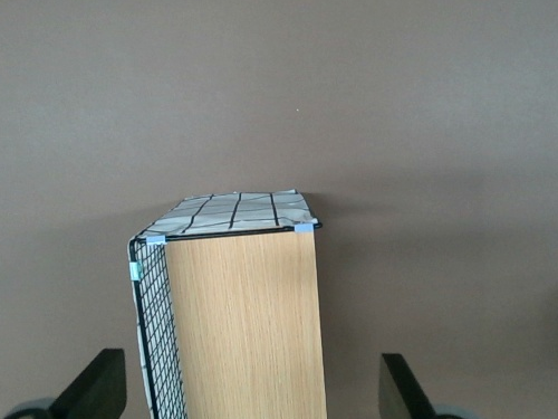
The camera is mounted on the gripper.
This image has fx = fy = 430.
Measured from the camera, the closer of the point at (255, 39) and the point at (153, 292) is the point at (153, 292).
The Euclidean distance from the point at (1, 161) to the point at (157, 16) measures twenty-seven centimetres.
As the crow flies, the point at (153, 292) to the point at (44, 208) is twenty-nine centimetres.
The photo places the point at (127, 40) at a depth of fifty-four centimetres.
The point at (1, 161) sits fifty-six centimetres from the camera.
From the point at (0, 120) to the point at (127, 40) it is nineteen centimetres.
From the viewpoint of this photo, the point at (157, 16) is fifty-four centimetres away.
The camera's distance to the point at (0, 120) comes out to fifty-five centimetres.
